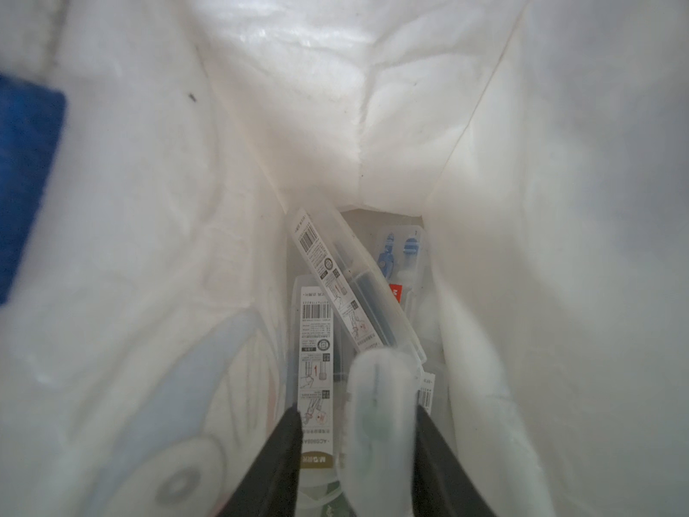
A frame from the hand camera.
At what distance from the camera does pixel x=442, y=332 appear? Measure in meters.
0.219 m

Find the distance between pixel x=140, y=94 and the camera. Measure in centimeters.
7.0 cm

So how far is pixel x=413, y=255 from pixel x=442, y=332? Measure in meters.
0.059 m

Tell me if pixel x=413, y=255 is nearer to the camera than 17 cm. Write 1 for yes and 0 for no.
0

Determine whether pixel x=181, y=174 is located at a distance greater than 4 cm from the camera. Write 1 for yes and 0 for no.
1

